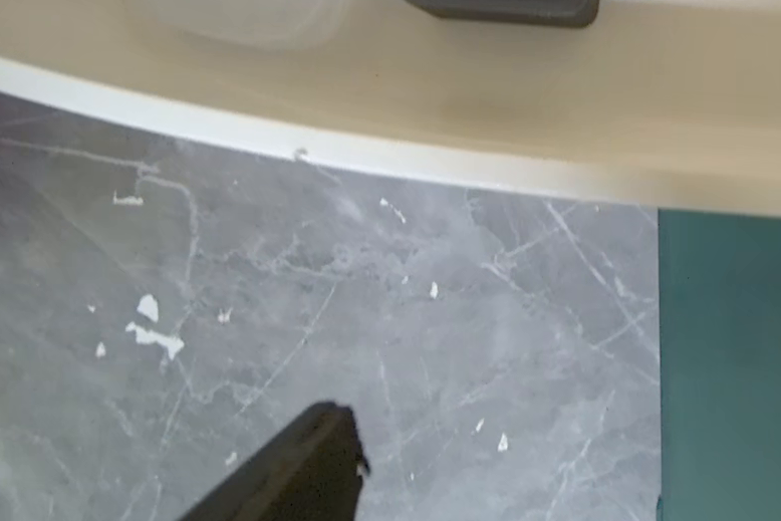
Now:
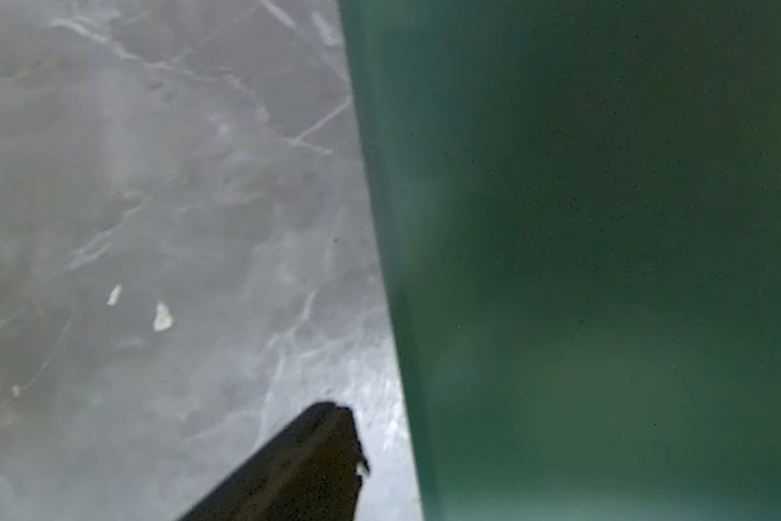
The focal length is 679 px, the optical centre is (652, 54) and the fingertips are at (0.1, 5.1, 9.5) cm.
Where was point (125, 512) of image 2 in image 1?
out of view
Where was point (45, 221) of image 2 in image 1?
[453, 375]
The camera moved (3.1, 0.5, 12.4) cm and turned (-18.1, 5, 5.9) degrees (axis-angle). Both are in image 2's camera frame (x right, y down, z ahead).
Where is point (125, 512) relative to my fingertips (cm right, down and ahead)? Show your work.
Same point in image 1: out of view, so can't triangulate
Depth: about 13.4 cm
Right of the camera: about -10.5 cm
Down from the camera: about 8.5 cm
Offset = (right, down, depth) - fingertips = (-10.5, 8.5, 13.4) - (0.1, 5.1, 9.5) = (-10.6, 3.4, 3.9) cm
Would the fingertips close on that exact spot? no
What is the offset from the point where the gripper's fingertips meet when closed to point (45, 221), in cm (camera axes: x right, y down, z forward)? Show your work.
Same point in image 1: (453, 375)
Lens distortion: small
With the camera's turn undone = (453, 375) rotated by (18.1, -5, -5.9) degrees = (430, 165)
Parallax in x = 430 - 45 = 385 px
Pixels from centre = 430 - 652 = -222 px
Depth = (focal length * move right - pixels from centre * move ahead) / parallax = (679 * 3.1 - (-222) * 12.4) / 385 = (2104.9 - (-2752.8)) / 385 = 4857.7 / 385 = 12.6 cm
Right of the camera: about -11.3 cm
Down from the camera: about 2.9 cm
Offset = (right, down, depth) - fingertips = (-11.3, 2.9, 12.6) - (0.1, 5.1, 9.5) = (-11.4, -2.2, 3.1) cm
Would the fingertips close on that exact spot? no
